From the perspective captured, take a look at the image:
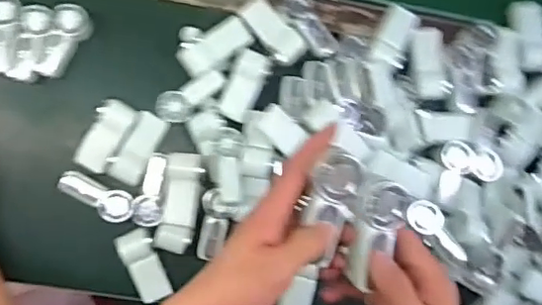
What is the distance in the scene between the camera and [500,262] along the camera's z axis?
78.7 cm

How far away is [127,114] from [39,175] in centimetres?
13.7

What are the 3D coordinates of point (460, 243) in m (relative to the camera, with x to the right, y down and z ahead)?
(0.247, 0.118, 0.783)

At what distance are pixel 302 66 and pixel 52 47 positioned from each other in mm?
315

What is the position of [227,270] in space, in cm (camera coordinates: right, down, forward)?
(-3.2, 8.7, 43.8)

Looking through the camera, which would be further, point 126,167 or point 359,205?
point 126,167

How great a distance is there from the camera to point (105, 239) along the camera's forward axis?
73.4cm

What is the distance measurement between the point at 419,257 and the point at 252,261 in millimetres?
136

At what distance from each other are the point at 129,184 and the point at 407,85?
379 mm

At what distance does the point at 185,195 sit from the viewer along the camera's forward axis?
0.747m

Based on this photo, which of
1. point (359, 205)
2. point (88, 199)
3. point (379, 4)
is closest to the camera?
point (359, 205)

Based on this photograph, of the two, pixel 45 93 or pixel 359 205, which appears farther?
pixel 45 93

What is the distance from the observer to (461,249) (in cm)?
74.5

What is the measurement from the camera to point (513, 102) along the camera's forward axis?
822mm

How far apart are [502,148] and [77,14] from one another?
0.577 meters

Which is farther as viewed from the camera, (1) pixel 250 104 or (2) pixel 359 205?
(1) pixel 250 104

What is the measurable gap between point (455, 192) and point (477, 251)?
3.18 inches

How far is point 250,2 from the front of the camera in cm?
79.0

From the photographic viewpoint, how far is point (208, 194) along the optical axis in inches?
29.68

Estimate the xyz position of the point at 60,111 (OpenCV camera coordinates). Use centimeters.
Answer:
(-26.6, -5.2, 75.0)

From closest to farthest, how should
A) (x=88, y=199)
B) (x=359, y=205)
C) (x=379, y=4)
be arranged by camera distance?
(x=359, y=205) < (x=88, y=199) < (x=379, y=4)

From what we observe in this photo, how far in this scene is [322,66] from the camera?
77.7 cm

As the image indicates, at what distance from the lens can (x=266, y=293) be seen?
1.445 ft
